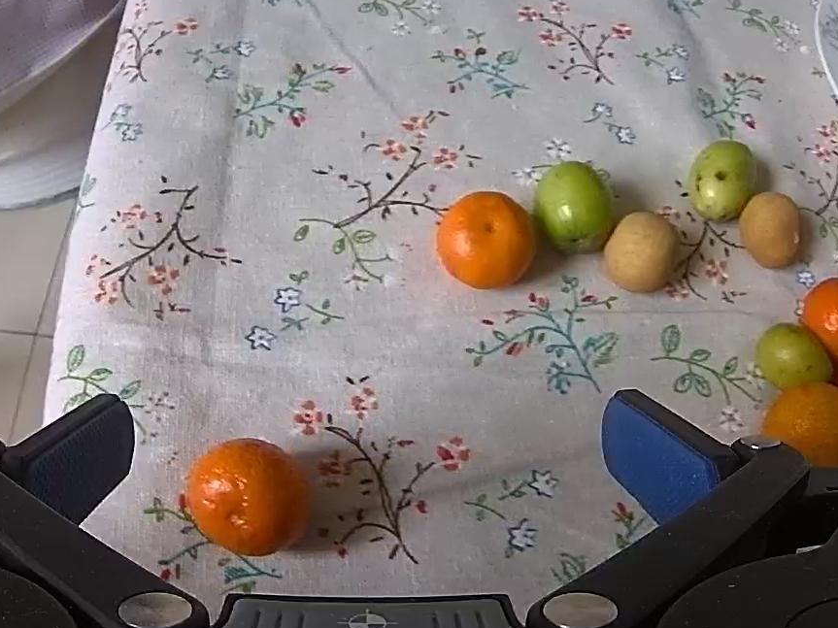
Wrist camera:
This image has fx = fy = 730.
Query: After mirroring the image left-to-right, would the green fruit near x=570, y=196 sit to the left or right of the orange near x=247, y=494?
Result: Left
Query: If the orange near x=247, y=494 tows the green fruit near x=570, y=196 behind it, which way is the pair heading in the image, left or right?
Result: Left
